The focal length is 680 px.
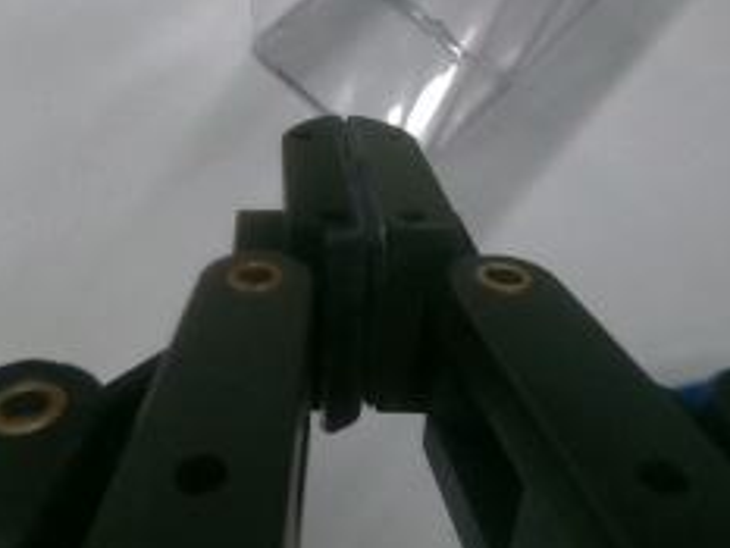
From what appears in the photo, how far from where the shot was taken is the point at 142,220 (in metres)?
0.160

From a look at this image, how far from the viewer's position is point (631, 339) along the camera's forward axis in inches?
6.55

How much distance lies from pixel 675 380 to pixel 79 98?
160 millimetres

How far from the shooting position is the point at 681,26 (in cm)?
19.6

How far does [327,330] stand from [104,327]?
8.3cm

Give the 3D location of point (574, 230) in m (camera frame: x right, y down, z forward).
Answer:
(0.051, -0.011, 0.173)

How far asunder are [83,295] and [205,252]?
30 millimetres

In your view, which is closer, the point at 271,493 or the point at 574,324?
the point at 271,493

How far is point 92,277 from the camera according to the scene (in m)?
0.155

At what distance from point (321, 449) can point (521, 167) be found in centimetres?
8.6

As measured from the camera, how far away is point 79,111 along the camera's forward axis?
16.7cm

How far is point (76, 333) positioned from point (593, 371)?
119mm

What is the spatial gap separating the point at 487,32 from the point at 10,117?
0.422 ft

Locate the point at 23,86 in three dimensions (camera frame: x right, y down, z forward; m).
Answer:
(-0.089, -0.049, 0.167)

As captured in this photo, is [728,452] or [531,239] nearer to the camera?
[728,452]

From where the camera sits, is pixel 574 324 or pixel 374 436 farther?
pixel 374 436

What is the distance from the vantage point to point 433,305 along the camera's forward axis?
8.7 centimetres

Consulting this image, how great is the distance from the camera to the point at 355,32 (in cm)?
18.2

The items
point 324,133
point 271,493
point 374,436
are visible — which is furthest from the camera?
point 374,436

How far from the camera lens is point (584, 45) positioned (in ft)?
0.624

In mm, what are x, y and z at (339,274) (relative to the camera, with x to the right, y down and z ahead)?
(-4, 0, 89)

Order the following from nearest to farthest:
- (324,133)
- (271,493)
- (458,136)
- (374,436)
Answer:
1. (271,493)
2. (324,133)
3. (374,436)
4. (458,136)

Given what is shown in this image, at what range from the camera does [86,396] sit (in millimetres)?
64
